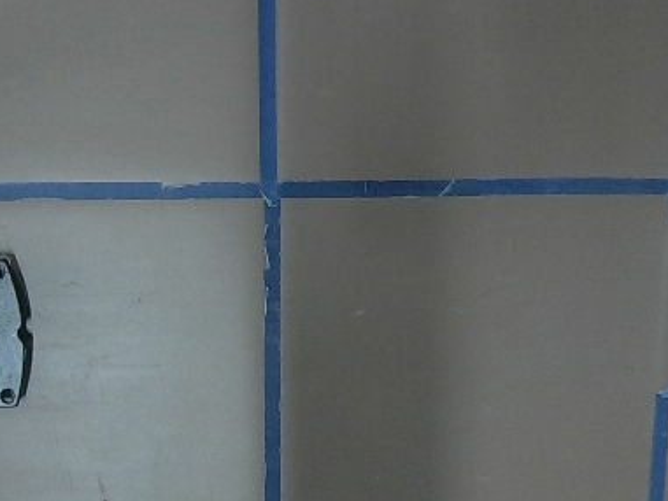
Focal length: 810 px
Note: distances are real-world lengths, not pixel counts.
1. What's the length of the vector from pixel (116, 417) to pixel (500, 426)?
Roughly 236 millimetres.
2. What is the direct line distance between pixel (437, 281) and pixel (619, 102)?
Roughly 146 millimetres.
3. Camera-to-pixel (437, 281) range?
Roughly 493 millimetres.
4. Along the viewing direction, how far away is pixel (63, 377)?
Roughly 475 millimetres.
